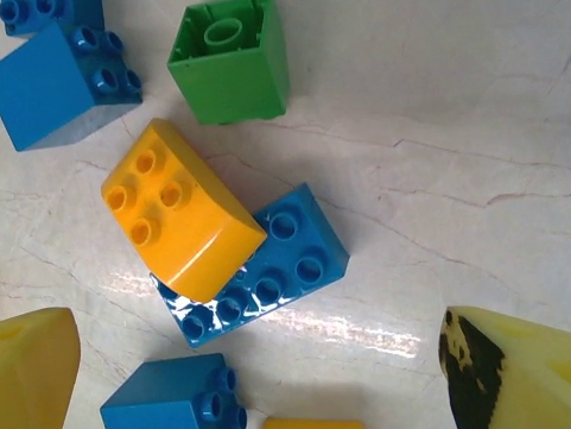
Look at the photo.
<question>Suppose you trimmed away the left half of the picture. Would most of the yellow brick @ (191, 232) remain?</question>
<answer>no</answer>
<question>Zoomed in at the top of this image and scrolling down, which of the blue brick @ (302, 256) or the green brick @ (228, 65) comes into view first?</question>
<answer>the green brick</answer>
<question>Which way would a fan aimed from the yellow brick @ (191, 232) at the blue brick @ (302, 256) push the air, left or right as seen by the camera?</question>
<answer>right</answer>
